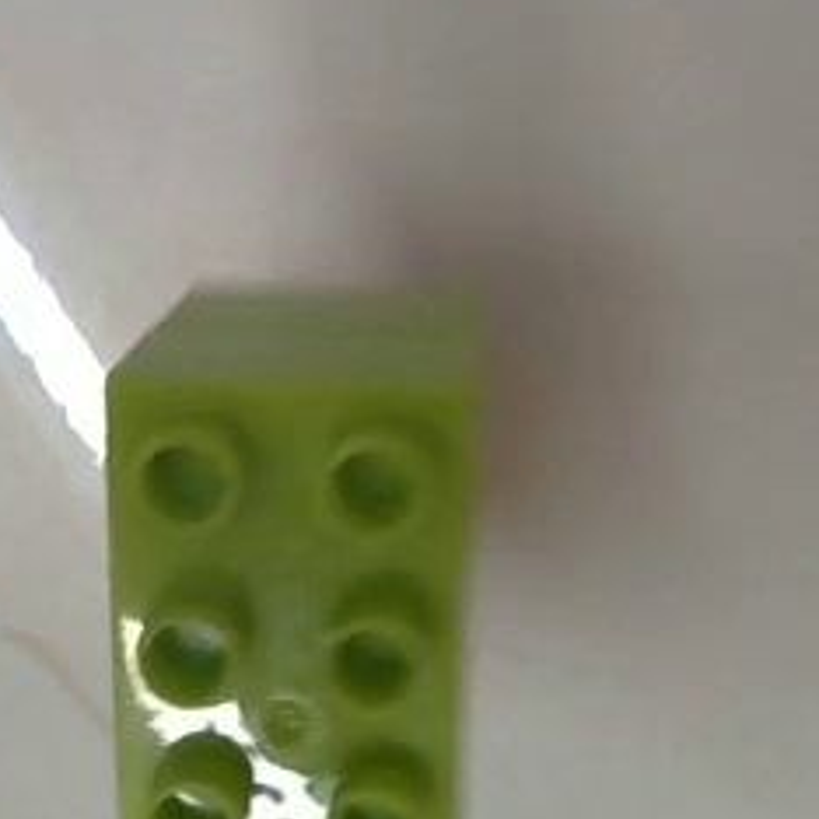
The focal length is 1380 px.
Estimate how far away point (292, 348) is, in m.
0.134
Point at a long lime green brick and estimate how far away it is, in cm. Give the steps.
Pixel: (292, 428)
Edge pixels: (113, 656), (460, 665)
Size in pixels = sqrt((460 - 113)^2 + (665 - 656)^2) = 347 px
Real size ≈ 3.2 cm
Distance = focal length * real size / size in pixels = 1380 * 3.2 / 347 = 12.7 cm
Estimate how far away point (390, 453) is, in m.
0.120
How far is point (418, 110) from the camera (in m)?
0.191
